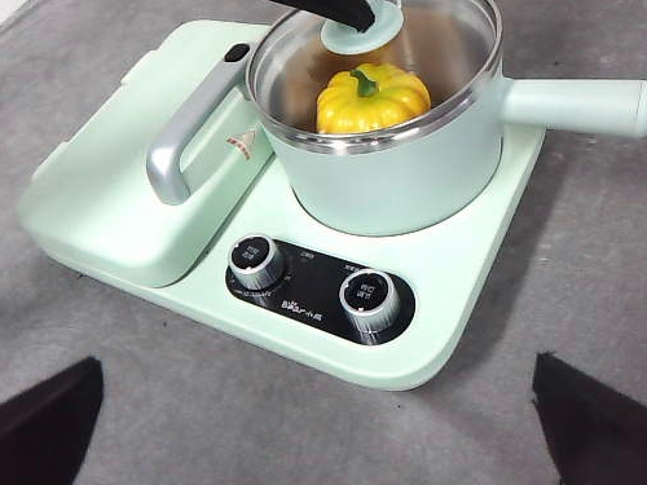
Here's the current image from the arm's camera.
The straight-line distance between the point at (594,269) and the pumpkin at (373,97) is one hundred eighty-six millimetres.
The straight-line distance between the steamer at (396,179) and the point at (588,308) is one hundred fifty-four millimetres.
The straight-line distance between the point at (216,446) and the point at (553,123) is two hundred ninety millimetres.
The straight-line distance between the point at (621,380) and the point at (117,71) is six hundred twenty millimetres.
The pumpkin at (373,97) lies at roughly three hundred seventy-four millimetres from the camera.
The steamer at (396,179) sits three hundred thirty-eight millimetres from the camera.
